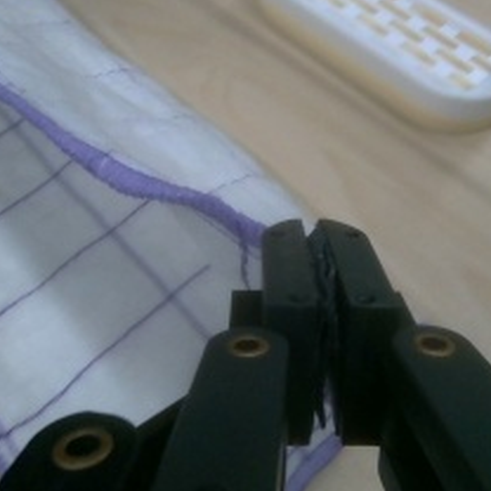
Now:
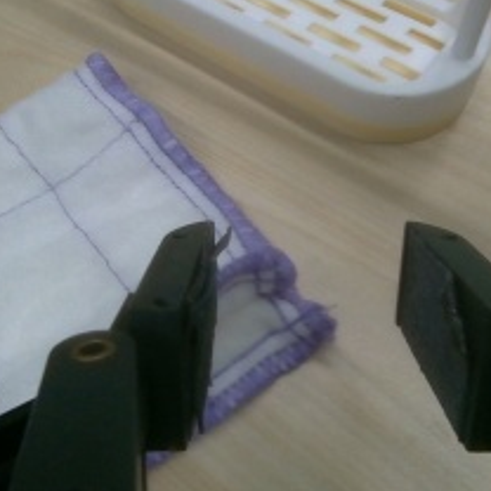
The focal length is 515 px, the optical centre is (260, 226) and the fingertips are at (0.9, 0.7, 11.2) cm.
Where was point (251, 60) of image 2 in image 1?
[357, 62]
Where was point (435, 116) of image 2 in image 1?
[481, 116]
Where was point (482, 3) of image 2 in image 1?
out of view
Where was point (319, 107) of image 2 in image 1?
[401, 101]
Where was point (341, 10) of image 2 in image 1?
[425, 36]
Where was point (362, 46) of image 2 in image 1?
[437, 63]
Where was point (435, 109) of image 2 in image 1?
[482, 111]
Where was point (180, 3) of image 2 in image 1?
[312, 16]
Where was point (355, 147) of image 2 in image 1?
[423, 132]
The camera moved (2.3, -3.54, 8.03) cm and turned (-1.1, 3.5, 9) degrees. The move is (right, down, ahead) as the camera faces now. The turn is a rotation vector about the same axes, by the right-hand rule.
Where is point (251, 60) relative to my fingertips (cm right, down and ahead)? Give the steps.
In image 1: (357, 62)
Lens distortion: small
With the camera's turn undone = (357, 62) rotated by (1.1, -3.5, -9) degrees = (298, 42)
Parallax in x = 298 - 251 = 47 px
Pixels from centre = 298 - 260 = 38 px
Depth = (focal length * move right - pixels from centre * move ahead) / parallax = (515 * 2.3 - 38 * 8.03) / 47 = (1184.5 - 305.14) / 47 = 879.36 / 47 = 18.7 cm
Right of the camera = (x - centre x) * depth / focal length = (251 - 260) * 18.7 / 515 = -0.3 cm
Down from the camera = (y - centre y) * depth / focal length = (60 - 226) * 18.7 / 515 = -6.0 cm
From the fingertips = (right, down, depth) - fingertips = (-0.3, -6.0, 18.7) - (0.9, 0.7, 11.2) = (-1.2, -6.7, 7.5) cm
Between the fingers? no
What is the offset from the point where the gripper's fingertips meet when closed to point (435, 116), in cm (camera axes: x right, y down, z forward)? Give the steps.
In image 1: (481, 116)
Lens distortion: small
With the camera's turn undone = (481, 116) rotated by (1.1, -3.5, -9) degrees = (426, 78)
Parallax in y = 78 - 116 = -38 px
Pixels from centre = 78 - 226 = -148 px
Depth = (focal length * move down - pixels from centre * move ahead) / parallax = (515 * (-3.54) - (-148) * 8.03) / (-38) = (-1823.1 - (-1188.44)) / (-38) = -634.66 / (-38) = 16.7 cm
Right of the camera = (x - centre x) * depth / focal length = (435 - 260) * 16.7 / 515 = 5.7 cm
Down from the camera = (y - centre y) * depth / focal length = (116 - 226) * 16.7 / 515 = -3.6 cm
From the fingertips = (right, down, depth) - fingertips = (5.7, -3.6, 16.7) - (0.9, 0.7, 11.2) = (4.8, -4.3, 5.5) cm
Between the fingers? no
